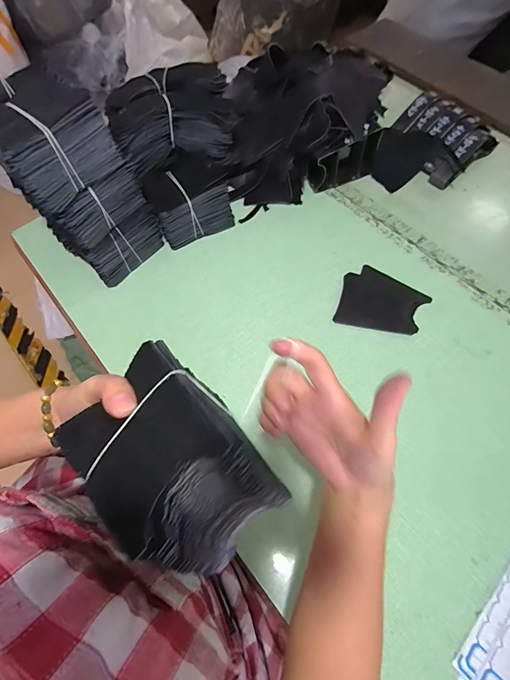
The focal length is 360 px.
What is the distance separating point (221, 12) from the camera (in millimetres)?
1908

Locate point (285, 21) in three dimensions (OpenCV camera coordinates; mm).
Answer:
(151, -1564, 1758)

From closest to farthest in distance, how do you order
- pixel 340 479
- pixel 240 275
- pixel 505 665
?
pixel 340 479 < pixel 505 665 < pixel 240 275

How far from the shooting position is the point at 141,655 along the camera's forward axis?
189 mm

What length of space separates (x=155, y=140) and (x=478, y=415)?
0.64m

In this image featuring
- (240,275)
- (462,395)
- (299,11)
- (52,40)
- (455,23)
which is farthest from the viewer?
(299,11)

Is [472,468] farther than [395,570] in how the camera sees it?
Yes

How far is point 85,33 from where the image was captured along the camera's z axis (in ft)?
5.18

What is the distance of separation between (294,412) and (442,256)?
18.11 inches

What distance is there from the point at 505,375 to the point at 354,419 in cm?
35.8

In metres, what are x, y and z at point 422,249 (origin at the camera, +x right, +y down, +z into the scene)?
(0.288, -0.156, 0.615)

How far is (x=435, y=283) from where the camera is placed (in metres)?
0.58

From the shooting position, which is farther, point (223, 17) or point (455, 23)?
point (223, 17)

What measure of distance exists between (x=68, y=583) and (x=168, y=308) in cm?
42.7

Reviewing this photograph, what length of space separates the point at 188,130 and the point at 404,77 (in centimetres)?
57.1

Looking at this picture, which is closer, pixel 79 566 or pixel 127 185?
pixel 79 566

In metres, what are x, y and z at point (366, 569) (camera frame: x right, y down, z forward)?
(0.092, 0.190, 0.296)

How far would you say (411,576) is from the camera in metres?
0.40

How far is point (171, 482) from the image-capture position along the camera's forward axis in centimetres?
19.4

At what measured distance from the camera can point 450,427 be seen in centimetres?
47.9

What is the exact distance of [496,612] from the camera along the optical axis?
1.266 feet

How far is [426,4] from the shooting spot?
1241mm

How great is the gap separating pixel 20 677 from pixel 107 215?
1.648 feet
